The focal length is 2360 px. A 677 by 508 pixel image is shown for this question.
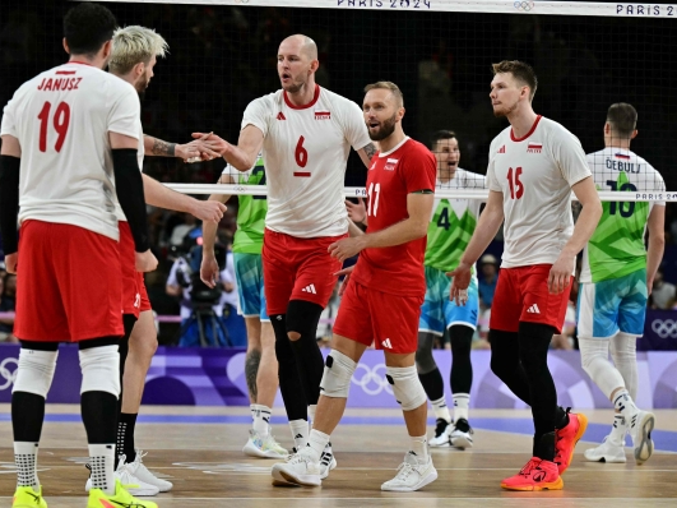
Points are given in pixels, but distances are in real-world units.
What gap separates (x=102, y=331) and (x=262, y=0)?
9.18 meters

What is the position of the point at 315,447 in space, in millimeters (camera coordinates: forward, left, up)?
(13399, 130, -1098)

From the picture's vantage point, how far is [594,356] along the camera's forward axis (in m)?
18.4

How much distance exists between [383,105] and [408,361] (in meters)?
1.49

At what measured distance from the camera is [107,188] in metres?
10.7

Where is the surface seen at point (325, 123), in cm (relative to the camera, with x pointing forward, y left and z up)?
(1523, 8, 84)

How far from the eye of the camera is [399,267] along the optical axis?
44.8ft

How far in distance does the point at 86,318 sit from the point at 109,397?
378 millimetres

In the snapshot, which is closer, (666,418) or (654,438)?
(654,438)

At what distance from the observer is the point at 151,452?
1732 cm

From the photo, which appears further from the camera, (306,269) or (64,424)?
(64,424)

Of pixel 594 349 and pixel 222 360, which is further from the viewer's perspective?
pixel 222 360

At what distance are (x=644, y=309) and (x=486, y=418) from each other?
7842mm

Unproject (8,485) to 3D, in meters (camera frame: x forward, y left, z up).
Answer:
(12.81, 1.79, -1.26)

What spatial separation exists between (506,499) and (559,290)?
5.07 feet

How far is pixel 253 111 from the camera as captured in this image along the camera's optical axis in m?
15.0

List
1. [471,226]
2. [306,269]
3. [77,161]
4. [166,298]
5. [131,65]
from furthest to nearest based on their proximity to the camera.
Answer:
1. [166,298]
2. [471,226]
3. [306,269]
4. [131,65]
5. [77,161]

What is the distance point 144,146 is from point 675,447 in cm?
819

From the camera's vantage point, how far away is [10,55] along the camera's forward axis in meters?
36.8

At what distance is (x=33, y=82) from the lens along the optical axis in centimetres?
1068

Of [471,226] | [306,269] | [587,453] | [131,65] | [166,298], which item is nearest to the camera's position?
[131,65]

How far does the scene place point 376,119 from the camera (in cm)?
1369

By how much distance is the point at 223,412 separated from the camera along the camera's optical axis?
2674 cm
